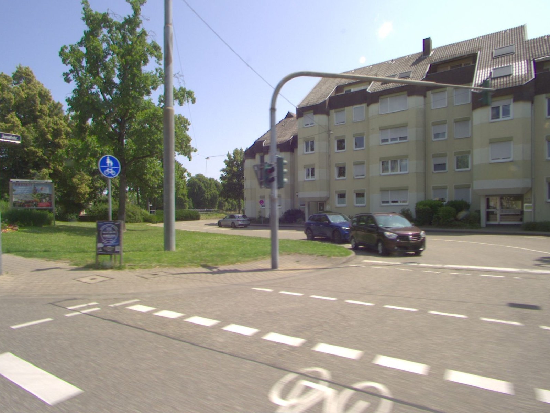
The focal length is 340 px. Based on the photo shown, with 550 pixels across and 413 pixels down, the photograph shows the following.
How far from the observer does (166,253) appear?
11.5 m

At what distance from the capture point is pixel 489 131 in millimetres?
23446

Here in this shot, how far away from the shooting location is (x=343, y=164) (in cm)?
3473

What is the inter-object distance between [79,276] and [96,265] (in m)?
0.86

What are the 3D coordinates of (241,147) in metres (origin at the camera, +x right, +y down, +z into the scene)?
(-7.05, -11.97, 71.86)

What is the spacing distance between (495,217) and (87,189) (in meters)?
41.5

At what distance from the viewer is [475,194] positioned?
2789 centimetres

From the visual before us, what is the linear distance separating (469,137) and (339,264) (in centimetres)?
2366

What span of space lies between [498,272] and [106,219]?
43445 mm

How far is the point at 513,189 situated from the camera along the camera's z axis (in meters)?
22.7

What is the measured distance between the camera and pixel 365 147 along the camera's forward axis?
110 feet

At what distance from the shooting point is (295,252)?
12.8 meters

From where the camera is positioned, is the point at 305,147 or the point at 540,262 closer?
the point at 540,262

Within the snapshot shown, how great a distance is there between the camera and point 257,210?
44.9 m

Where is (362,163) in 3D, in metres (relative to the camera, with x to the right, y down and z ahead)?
(8.75, -4.09, 33.57)

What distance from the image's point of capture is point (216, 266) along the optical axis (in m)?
9.90

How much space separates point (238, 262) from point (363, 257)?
4990 mm

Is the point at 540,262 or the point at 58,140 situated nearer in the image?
the point at 540,262

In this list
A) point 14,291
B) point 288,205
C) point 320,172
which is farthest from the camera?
point 288,205

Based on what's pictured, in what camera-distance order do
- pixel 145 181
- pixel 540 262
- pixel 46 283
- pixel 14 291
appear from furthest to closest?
pixel 145 181 > pixel 540 262 > pixel 46 283 > pixel 14 291

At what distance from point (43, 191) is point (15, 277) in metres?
23.0

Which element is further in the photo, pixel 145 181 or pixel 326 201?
pixel 326 201

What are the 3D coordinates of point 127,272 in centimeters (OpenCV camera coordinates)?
(-387, 165, 886)
